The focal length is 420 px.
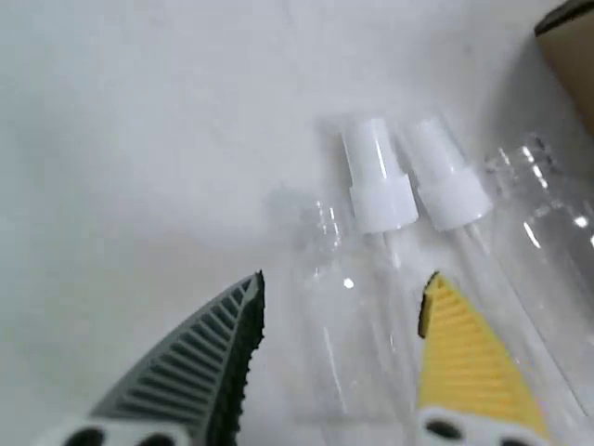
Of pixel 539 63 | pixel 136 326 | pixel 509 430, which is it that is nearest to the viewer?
pixel 509 430

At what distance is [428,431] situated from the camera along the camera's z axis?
2.99 inches

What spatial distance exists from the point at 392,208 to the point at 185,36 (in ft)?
0.375

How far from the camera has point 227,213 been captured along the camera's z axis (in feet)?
0.639

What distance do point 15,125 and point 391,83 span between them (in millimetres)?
180

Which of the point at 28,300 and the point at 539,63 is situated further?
the point at 28,300

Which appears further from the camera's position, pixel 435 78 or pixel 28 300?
pixel 28 300

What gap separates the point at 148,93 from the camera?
189 mm

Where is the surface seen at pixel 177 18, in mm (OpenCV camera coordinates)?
(-52, -87, 179)

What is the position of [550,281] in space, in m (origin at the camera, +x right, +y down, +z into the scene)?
(0.104, 0.024, 0.173)

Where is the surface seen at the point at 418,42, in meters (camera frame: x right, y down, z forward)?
(0.046, -0.071, 0.163)

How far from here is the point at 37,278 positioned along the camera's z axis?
22.6 centimetres

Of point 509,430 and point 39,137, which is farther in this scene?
point 39,137

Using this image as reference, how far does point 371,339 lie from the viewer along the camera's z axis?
0.194 m

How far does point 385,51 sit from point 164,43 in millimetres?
94

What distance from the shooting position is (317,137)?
7.00 inches

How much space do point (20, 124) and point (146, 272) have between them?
94mm

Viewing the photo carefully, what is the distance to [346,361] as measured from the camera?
19.9cm

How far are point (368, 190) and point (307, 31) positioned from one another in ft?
0.226

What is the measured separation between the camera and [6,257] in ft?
0.742

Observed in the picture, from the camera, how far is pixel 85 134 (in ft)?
0.653

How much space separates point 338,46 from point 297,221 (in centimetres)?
7.5

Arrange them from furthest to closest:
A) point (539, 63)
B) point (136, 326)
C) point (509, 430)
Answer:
point (136, 326) → point (539, 63) → point (509, 430)
